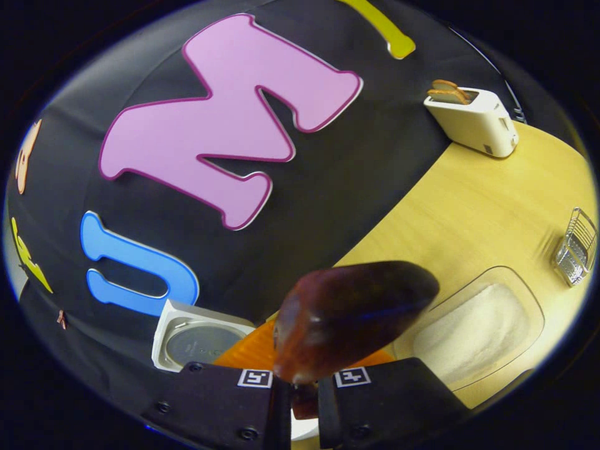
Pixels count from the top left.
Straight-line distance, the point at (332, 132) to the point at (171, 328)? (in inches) 18.6 in.
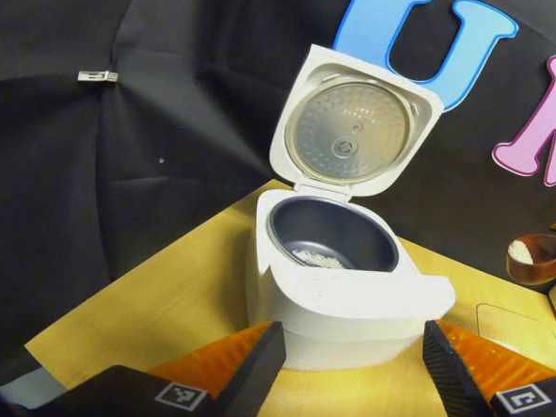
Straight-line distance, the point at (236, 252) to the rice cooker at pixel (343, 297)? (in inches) 12.5 in.
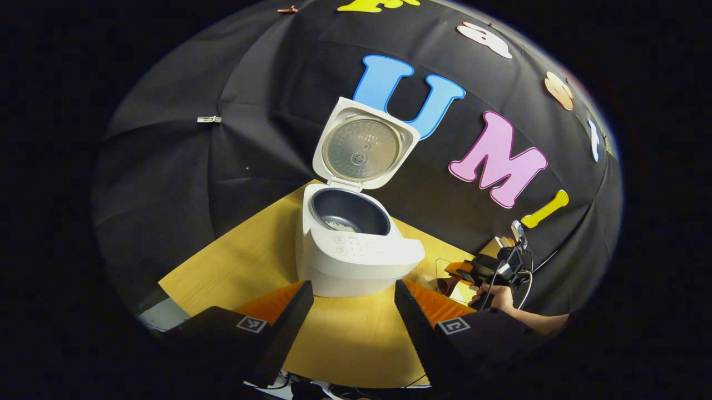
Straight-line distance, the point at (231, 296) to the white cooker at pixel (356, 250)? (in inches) 10.6 in.
